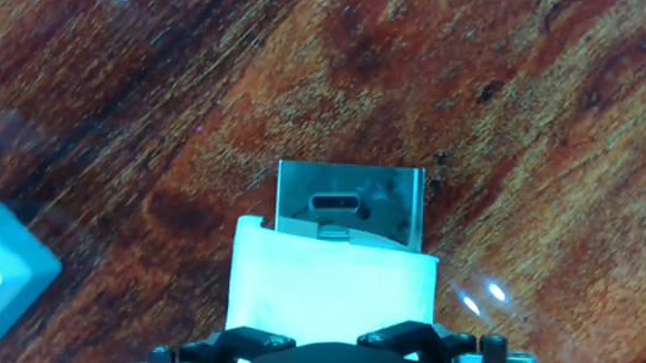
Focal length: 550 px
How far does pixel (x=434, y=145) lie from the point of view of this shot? around 15.1 in
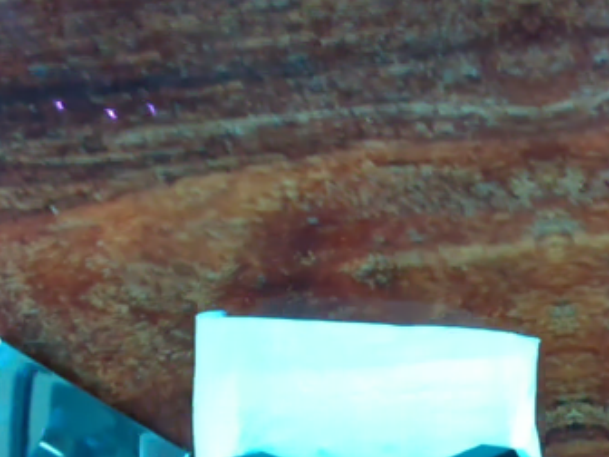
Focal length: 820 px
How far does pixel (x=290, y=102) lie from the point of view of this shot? around 14.3 in
